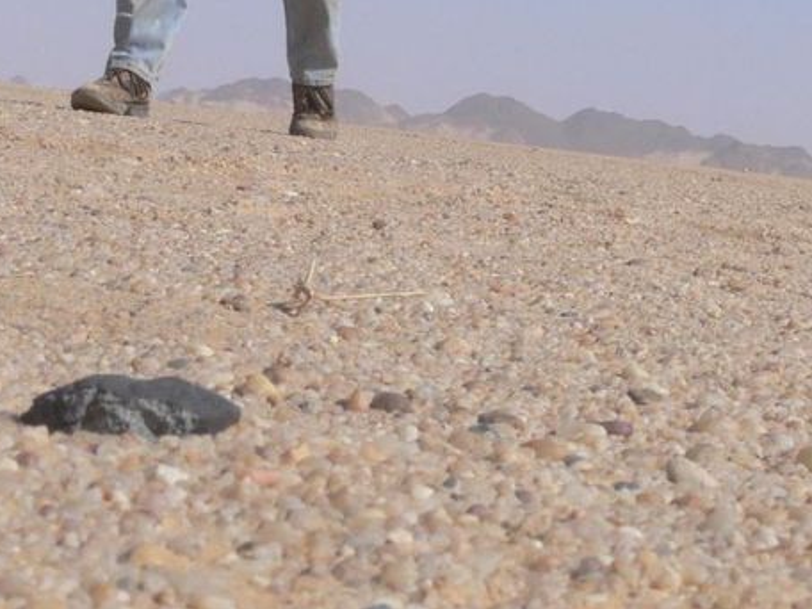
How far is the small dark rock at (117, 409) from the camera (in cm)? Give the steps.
Edge pixels: (30, 403), (241, 412)
Real size ≈ 24.4 cm
Size in the image = √((241 − 30)² + (412 − 403)²) = 211 px
Focal length ≈ 2060 px
Depth = focal length × real size / size in the image = 2060 × 24.4 / 211 = 238.2 cm
